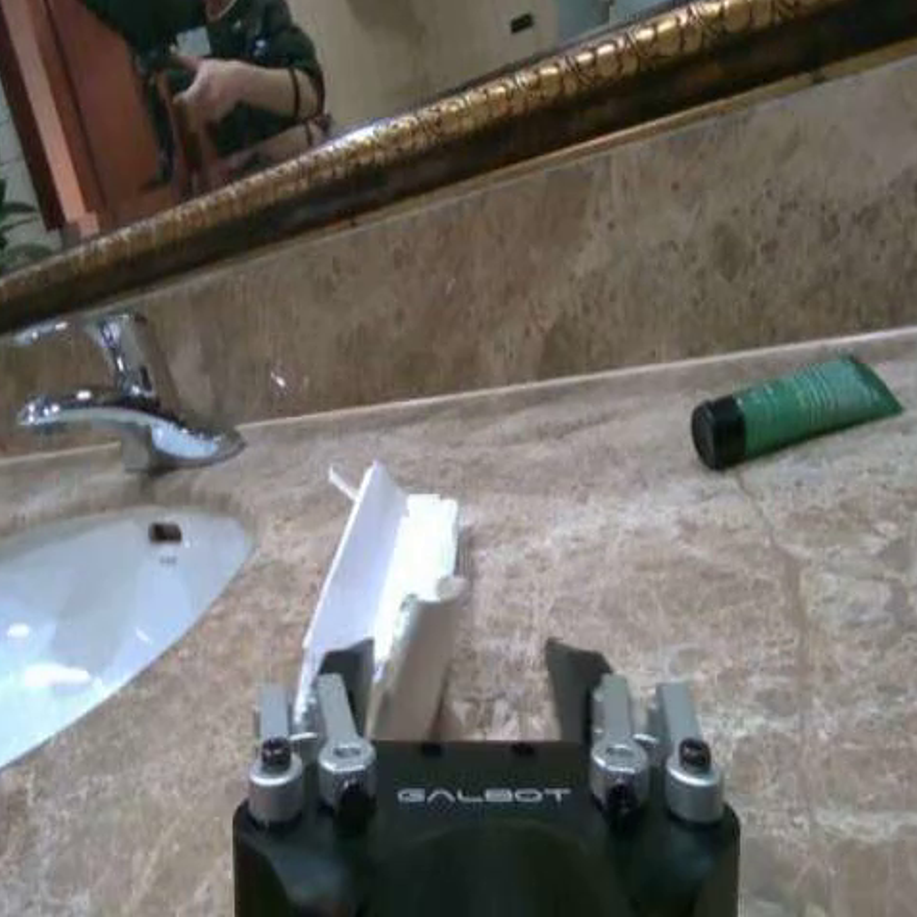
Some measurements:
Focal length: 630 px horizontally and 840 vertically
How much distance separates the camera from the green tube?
Approx. 31.1 cm.
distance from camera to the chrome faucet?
Approx. 56.1 cm.
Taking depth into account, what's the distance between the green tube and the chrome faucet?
Approx. 51.7 cm.
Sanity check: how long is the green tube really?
Approx. 9.8 cm.
